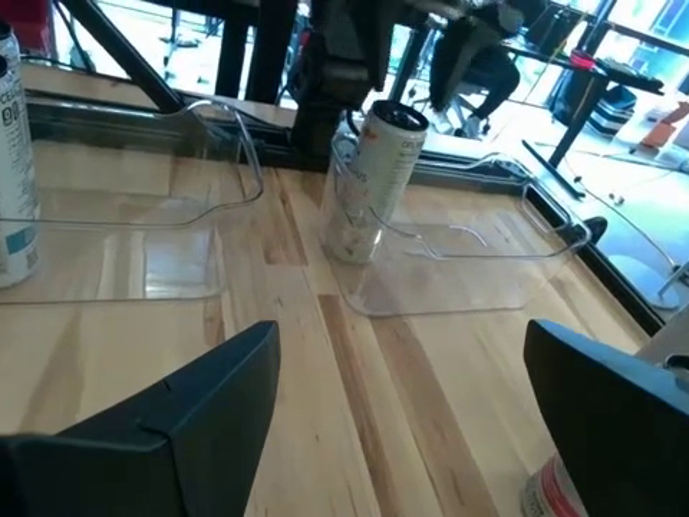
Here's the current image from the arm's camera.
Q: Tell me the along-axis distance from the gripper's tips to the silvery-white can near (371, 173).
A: 12.5 inches
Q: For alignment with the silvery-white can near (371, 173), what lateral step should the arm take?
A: left 0.2 inches
